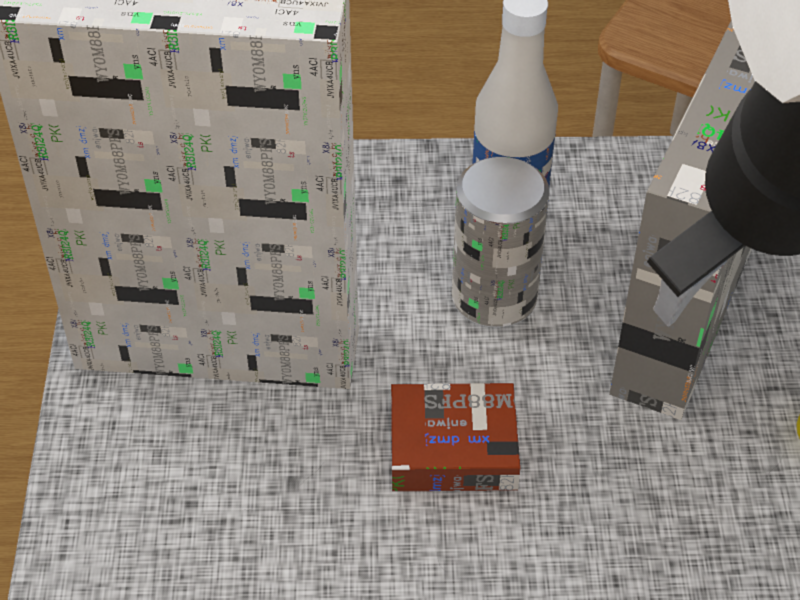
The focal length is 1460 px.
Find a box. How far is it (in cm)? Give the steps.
Location: (454, 437)
Edge pixels: (392, 437), (517, 436)
Size in the image = √((517 - 392)² + (437 - 436)²) = 125 px
Physical size ≈ 8.6 cm
Distance from the camera = focal length · physical size / size in the image = 1460 · 8.6 / 125 = 100.4 cm
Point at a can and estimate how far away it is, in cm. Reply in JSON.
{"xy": [498, 240], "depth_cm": 102.9}
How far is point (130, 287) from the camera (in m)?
1.00
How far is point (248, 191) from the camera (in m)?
0.92
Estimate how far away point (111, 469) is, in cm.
102.2
